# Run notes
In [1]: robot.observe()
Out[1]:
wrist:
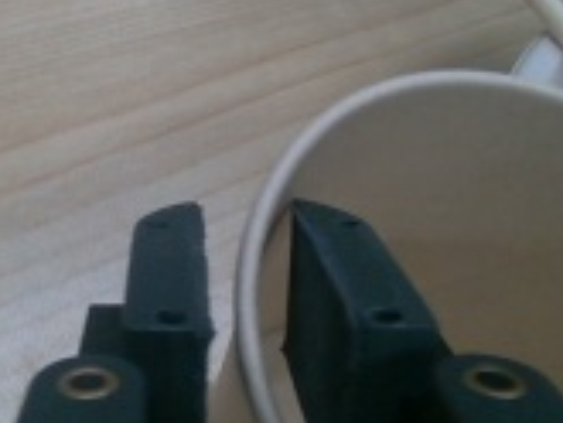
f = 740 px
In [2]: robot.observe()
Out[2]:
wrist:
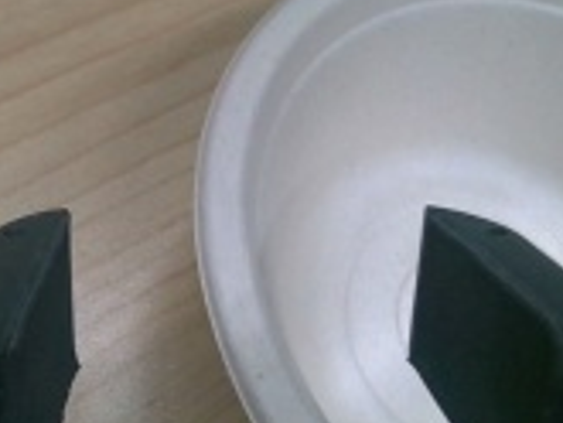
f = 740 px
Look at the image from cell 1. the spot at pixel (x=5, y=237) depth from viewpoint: 16.9 cm
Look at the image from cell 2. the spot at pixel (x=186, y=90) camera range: 18.0 cm
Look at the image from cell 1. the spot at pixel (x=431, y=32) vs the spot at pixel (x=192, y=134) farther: The spot at pixel (x=431, y=32)
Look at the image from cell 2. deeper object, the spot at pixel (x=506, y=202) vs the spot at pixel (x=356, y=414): The spot at pixel (x=506, y=202)
